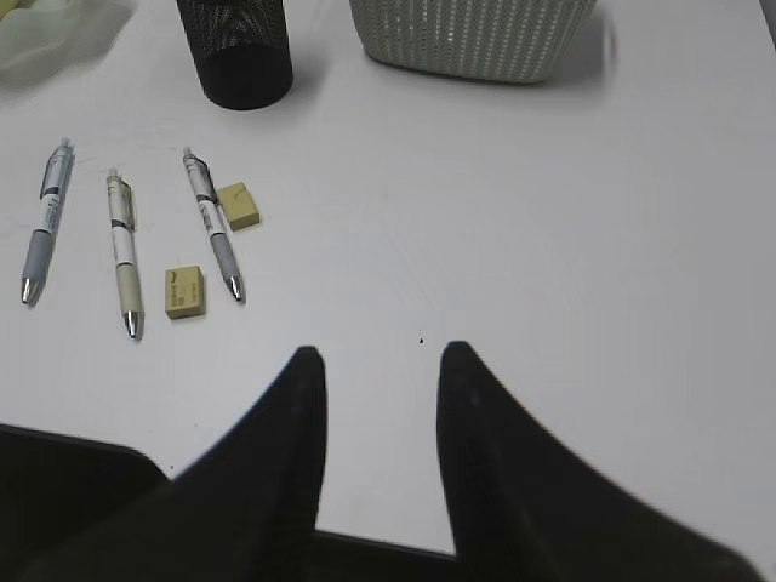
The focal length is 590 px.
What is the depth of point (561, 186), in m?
0.432
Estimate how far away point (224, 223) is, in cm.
41.2
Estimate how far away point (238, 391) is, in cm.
34.1
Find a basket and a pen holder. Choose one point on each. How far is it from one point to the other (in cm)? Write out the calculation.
Basket: pixel (507, 41), depth ≈ 46.0 cm
Pen holder: pixel (238, 36), depth ≈ 43.1 cm
Difference across the image ≈ 20.0 cm
Depth difference = 46.0 - 43.1 = 2.9 cm
Total distance = √(difference across the image² + depth difference²) = √(20.0² + 2.9²) = 20.2 cm
